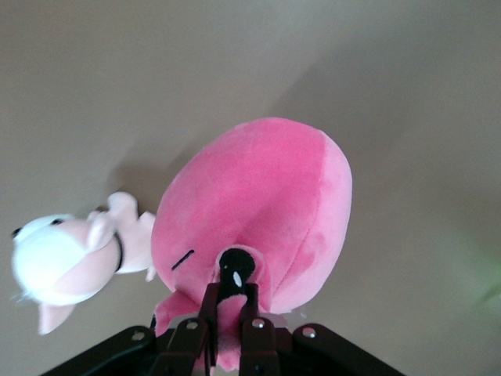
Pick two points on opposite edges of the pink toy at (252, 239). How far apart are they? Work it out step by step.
Actual span ≈ 12.9 cm
Edges: (164, 195), (326, 277)
Span in the image = √((326 - 164)² + (277 - 195)²) = 182 px
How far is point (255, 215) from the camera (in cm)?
19.1
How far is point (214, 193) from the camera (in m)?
0.20
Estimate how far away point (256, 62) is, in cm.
40.0
